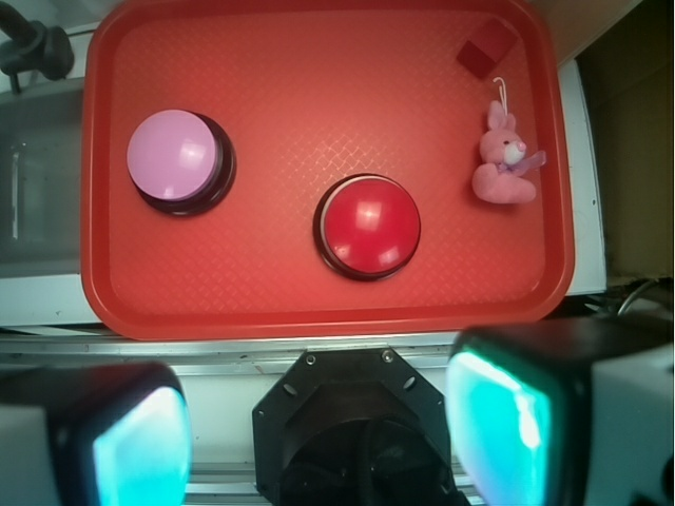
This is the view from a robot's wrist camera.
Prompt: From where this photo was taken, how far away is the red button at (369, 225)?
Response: 26.6 centimetres.

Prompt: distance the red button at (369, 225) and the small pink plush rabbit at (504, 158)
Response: 12.0 centimetres.

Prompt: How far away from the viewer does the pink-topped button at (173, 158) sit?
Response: 26.1 centimetres.

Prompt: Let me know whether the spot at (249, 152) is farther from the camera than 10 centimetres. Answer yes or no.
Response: Yes.

